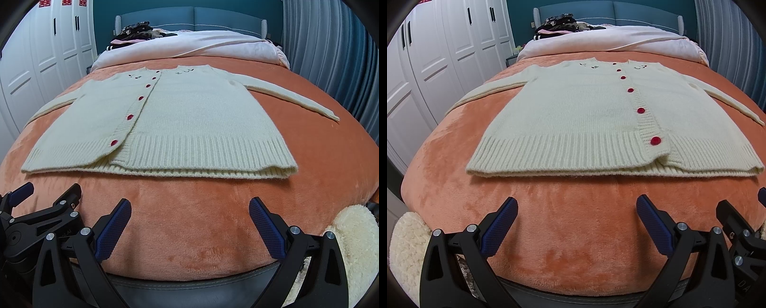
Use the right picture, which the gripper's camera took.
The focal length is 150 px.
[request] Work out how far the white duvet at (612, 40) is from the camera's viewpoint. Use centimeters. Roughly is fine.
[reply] 74
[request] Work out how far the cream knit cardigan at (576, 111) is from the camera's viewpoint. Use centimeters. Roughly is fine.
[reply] 22
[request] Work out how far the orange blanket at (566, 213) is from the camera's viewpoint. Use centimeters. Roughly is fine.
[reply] 12
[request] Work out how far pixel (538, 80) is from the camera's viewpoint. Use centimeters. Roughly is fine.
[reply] 35
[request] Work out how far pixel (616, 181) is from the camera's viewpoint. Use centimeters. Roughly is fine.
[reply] 14
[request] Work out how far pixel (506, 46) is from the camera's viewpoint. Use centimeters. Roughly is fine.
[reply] 139
